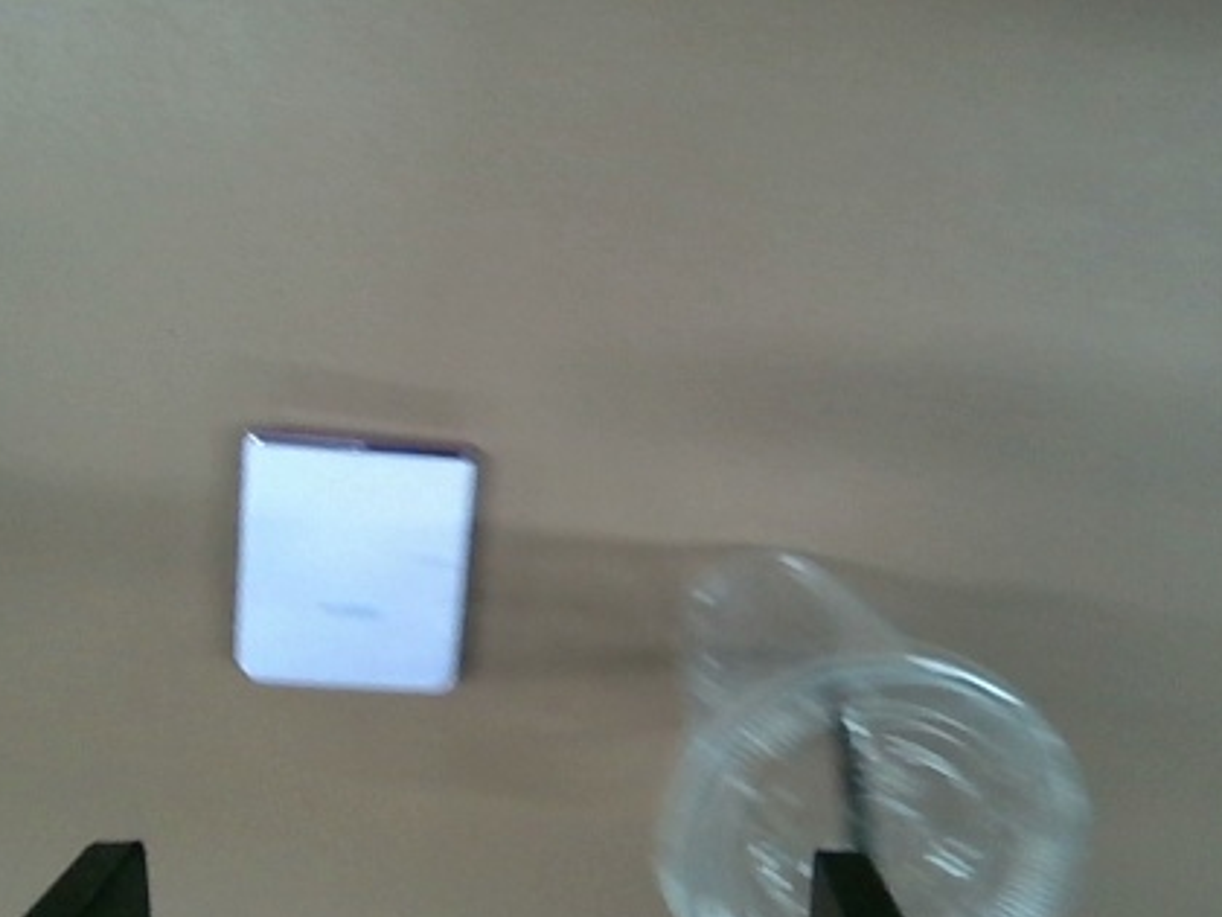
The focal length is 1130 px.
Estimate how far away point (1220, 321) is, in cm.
38.9
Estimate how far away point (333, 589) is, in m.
0.390
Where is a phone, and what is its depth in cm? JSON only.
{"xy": [356, 557], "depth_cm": 38.9}
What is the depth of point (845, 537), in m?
0.403
